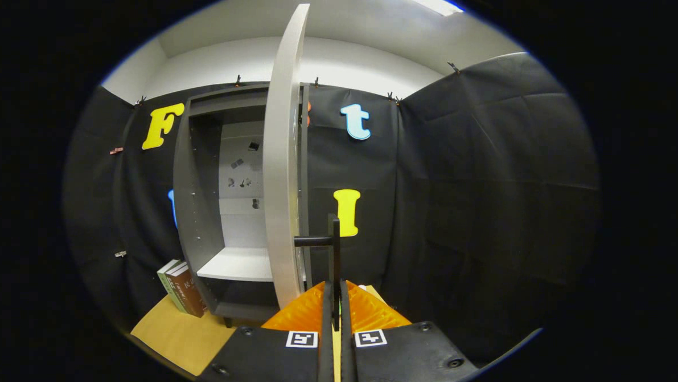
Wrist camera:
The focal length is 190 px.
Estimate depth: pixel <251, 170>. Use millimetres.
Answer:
271 millimeters
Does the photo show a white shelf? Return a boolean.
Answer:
True
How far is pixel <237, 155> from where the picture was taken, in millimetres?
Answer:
265 millimeters
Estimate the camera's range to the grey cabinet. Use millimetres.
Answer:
193 millimeters
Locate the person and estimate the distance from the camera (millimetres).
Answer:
Not in frame
